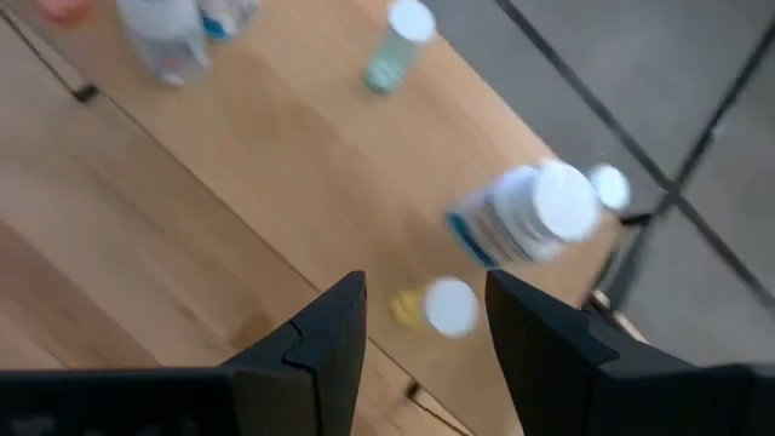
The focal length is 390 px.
Q: Where along the depth axis is the large white labelled bottle at pixel (162, 22), counting from the camera in m?
A: I'd estimate 0.187 m.
Q: Where along the depth axis is the white-capped vial at pixel (409, 32), counting from the camera in m?
A: I'd estimate 0.210 m.
Q: Where along the depth axis is the white cap at pixel (451, 298), counting from the camera in m?
A: I'd estimate 0.184 m.
Q: Should you shift left or right to be lined up with the large white labelled bottle at pixel (162, 22)?
A: left
Q: What's the lateral misalignment of the white cap at pixel (451, 298) relative to the jaws in m?
A: Estimate: 0.016 m right.
Q: How far to the side of the end effector does the white-capped vial at pixel (409, 32) lie in m?
A: I'd say 0.003 m left.
